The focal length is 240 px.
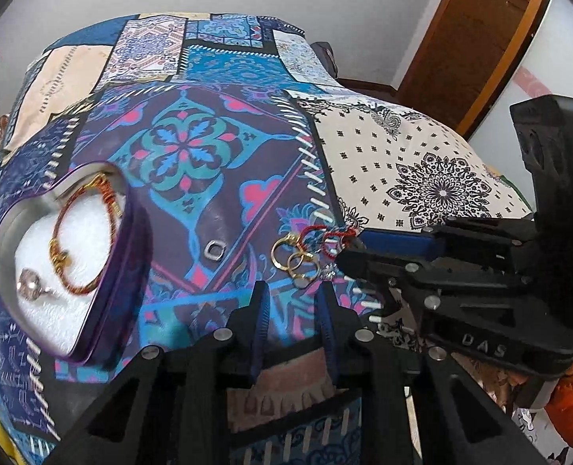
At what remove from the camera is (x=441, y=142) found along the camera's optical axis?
0.212m

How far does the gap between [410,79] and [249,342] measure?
2230 millimetres

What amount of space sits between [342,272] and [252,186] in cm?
7.8

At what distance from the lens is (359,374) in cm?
6.3

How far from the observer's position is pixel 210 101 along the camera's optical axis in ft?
0.571

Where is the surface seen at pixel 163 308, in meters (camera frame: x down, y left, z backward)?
(0.037, 0.060, -0.102)

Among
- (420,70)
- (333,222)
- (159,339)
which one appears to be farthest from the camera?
(420,70)

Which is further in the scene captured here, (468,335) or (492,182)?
(492,182)

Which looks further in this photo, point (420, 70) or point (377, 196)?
point (420, 70)

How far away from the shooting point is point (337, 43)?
126.1 centimetres

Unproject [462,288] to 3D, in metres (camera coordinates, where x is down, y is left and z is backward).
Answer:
(0.025, -0.077, -0.084)

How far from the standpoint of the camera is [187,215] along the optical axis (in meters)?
0.133

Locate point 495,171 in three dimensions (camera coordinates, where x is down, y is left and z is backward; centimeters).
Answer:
(-7.8, -27.0, -21.9)

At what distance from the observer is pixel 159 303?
0.339 ft

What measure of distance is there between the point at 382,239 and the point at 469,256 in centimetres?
6.1

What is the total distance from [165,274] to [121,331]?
39 millimetres

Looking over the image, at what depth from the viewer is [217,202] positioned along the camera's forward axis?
0.141 m

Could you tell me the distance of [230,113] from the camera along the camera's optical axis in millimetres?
170

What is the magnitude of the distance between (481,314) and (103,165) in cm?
19.1

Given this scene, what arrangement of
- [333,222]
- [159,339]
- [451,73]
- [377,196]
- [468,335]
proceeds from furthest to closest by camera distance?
[451,73] > [377,196] > [333,222] > [159,339] > [468,335]

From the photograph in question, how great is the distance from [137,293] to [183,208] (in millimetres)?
56

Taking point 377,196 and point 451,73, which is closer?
point 377,196

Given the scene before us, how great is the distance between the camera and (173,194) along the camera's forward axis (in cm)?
13.6
